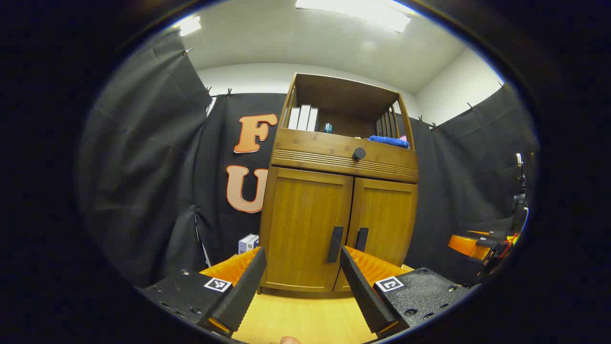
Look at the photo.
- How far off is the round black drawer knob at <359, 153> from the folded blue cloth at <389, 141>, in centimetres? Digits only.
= 21.5
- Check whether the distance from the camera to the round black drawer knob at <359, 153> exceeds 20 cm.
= yes
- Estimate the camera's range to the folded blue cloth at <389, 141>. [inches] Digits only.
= 22.0
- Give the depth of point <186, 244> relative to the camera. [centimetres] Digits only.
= 65.2
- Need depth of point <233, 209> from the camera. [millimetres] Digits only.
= 906
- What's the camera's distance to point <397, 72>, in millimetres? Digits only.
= 1580
